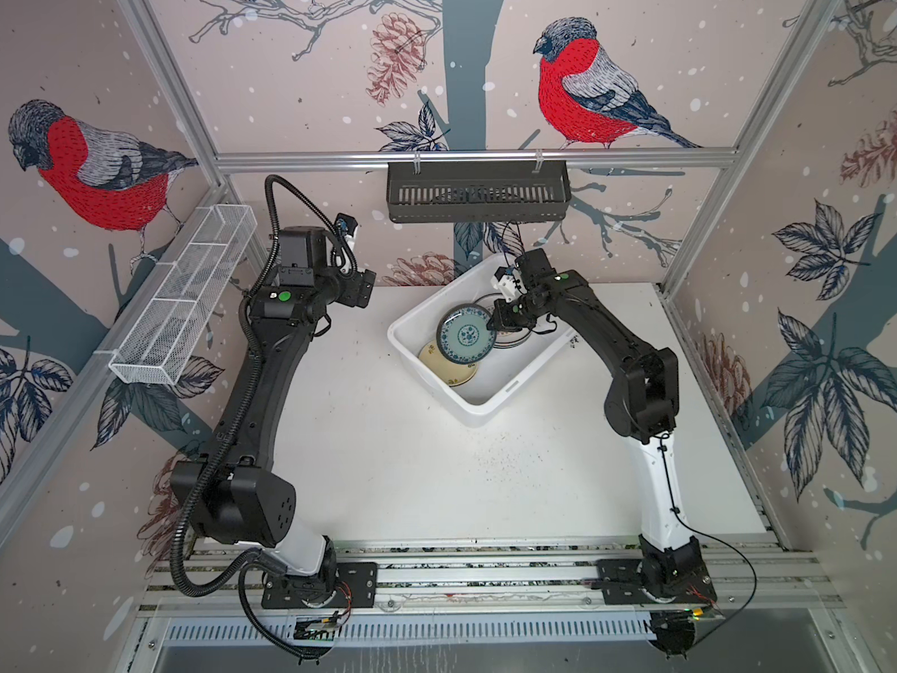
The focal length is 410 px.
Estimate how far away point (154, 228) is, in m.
0.776
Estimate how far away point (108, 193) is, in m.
0.703
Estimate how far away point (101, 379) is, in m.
0.621
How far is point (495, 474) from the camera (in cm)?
88.3
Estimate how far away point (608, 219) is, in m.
1.105
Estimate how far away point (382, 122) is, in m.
0.913
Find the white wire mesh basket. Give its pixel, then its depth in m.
(163, 340), 0.725 m
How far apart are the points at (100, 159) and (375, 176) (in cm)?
51.7
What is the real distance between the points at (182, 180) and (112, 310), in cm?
32.3
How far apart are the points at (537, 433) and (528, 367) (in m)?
0.175
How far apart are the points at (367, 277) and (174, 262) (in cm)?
38.8
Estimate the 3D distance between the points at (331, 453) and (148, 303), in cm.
46.1
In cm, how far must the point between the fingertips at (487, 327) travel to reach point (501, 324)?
11.4
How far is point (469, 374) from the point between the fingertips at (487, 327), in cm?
12.8
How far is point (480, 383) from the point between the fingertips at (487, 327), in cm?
14.3
